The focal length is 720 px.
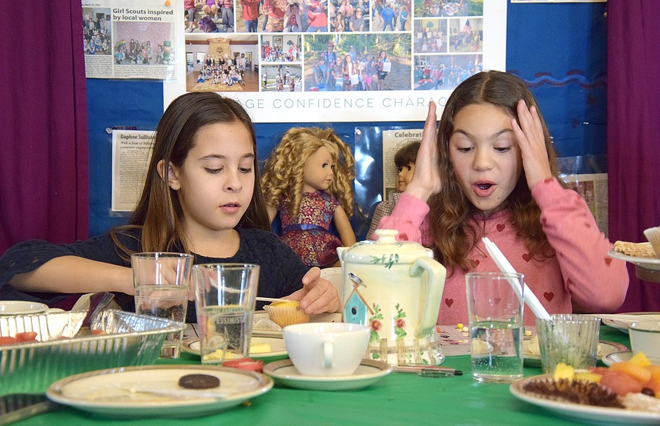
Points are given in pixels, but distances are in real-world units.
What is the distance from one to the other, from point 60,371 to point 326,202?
1.65 meters

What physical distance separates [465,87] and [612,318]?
2.33ft

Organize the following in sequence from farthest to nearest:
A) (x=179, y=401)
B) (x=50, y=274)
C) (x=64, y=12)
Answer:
(x=64, y=12) → (x=50, y=274) → (x=179, y=401)

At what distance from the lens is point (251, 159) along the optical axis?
67.0 inches

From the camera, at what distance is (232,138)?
5.58ft

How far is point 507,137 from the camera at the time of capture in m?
1.62

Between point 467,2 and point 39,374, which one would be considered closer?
point 39,374

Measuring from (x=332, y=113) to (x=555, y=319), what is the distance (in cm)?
160

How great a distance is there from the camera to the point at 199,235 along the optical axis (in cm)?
178

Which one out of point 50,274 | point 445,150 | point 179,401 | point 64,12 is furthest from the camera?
point 64,12

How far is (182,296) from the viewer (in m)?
1.01

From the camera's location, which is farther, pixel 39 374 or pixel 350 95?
pixel 350 95

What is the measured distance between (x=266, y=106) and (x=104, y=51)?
0.55 m

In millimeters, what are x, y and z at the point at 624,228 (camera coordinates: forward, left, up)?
(2262, -924, -49)

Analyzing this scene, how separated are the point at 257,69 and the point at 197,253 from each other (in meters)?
0.83

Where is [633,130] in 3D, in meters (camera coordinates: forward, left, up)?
(2.25, -0.95, 0.26)

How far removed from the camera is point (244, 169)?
5.55 feet

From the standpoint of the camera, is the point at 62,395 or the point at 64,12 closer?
the point at 62,395

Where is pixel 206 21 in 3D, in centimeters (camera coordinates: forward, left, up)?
(234, 40, 62)

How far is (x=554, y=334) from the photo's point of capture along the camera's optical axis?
2.82 ft

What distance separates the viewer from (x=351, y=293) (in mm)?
941

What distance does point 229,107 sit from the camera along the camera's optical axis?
5.91 ft

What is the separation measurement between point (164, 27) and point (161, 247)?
0.94m
